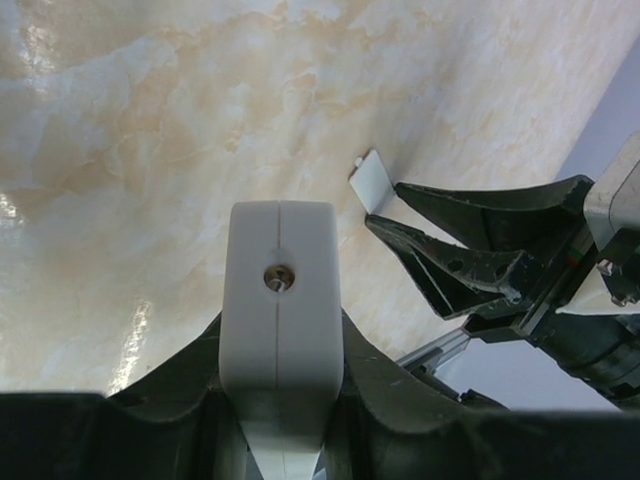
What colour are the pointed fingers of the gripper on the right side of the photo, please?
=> Black
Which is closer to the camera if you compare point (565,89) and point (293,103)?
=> point (293,103)
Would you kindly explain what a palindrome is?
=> A palindrome is a word or phrase that reads the same forwards and backwards.
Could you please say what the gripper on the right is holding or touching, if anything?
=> A small, flat white piece
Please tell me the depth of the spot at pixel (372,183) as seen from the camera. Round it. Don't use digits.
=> twelve inches
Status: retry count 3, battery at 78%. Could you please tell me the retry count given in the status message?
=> 3
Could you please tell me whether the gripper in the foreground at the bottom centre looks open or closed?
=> It looks closed
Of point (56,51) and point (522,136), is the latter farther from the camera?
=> yes
